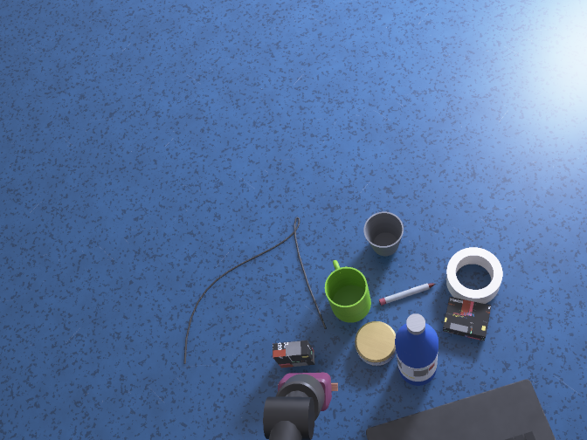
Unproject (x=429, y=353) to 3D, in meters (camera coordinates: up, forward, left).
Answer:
(-0.227, 1.068, -0.232)

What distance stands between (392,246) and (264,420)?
57.4cm

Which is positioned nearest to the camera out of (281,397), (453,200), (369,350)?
(281,397)

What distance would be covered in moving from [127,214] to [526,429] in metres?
1.007

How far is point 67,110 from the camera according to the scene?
1731 millimetres

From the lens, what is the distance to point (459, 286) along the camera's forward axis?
4.155ft

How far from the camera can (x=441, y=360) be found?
4.119 feet

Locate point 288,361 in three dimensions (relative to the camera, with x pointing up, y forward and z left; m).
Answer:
(-0.285, 1.268, 0.009)

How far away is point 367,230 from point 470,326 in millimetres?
290

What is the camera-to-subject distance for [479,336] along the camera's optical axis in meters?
1.238

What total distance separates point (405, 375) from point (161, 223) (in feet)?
2.240

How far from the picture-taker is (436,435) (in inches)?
46.67

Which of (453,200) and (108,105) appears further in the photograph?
(108,105)

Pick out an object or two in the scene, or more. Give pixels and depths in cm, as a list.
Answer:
- box (466, 319): 125.3 cm
- can (376, 343): 126.0 cm
- cup (383, 232): 139.8 cm

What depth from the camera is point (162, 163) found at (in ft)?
5.237

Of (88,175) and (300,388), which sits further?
(88,175)

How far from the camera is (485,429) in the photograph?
1173mm

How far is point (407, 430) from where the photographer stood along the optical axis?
3.932 feet
